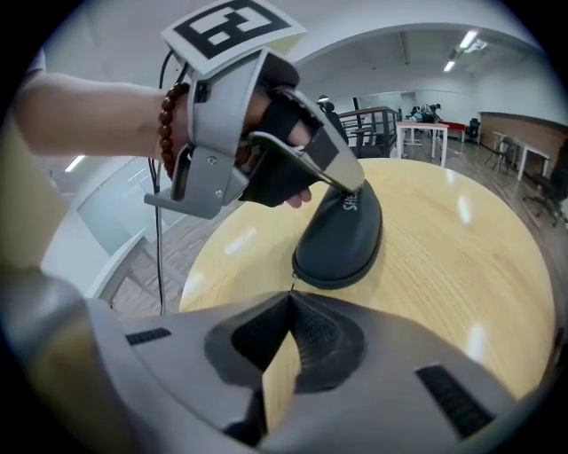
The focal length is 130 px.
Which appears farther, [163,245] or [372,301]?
[163,245]

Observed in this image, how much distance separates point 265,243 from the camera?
20.7cm

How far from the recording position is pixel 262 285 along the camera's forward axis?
149 millimetres

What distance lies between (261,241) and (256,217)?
0.087 meters

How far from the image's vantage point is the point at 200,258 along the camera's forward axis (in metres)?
0.236

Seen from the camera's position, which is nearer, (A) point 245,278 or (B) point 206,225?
(A) point 245,278

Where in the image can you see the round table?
(444, 266)

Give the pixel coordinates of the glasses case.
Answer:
[342,235]

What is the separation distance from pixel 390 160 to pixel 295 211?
1.045 feet

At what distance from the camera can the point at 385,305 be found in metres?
0.089

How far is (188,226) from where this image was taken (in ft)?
8.893

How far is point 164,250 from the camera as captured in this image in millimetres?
2157

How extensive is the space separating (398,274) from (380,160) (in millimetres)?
353

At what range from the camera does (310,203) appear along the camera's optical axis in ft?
0.850

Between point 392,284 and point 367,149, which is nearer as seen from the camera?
point 392,284

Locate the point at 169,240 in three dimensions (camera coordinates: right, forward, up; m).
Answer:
(-2.752, 2.486, -0.395)

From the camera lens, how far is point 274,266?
0.167 metres

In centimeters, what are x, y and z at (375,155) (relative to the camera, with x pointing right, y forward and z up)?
(107.2, 136.1, 83.4)

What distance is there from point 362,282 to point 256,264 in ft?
0.434
